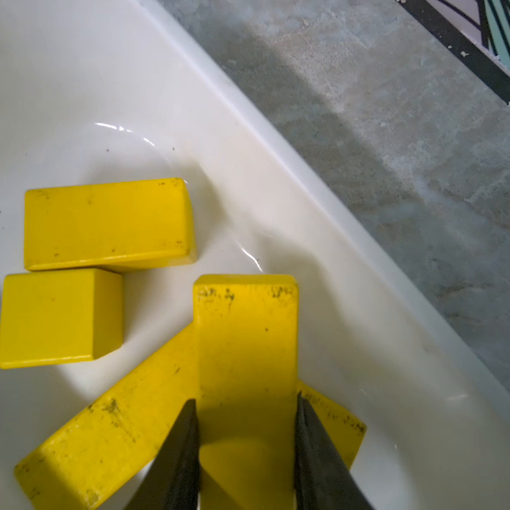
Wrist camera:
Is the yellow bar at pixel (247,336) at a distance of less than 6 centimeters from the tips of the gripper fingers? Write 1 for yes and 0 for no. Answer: 1
